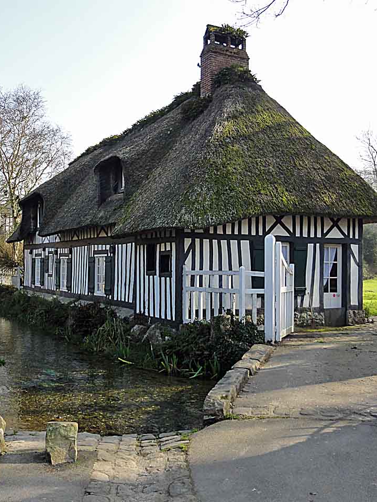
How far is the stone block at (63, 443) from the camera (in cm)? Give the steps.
Opposite edges: (59, 421), (59, 464)
True span ≈ 35.9 cm
Span in the image = 464 − 421 = 43 px
Focal length ≈ 520 px
Depth = focal length × true span ÷ span in the image = 520 × 35.9 ÷ 43 = 434.1 cm
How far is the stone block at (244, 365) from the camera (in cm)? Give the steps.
Opposite edges: (237, 361), (258, 369)
True span ≈ 29.4 cm
Span in the image = √((258 − 237)² + (369 − 361)²) = 22 px
Depth = focal length × true span ÷ span in the image = 520 × 29.4 ÷ 22 = 694.9 cm
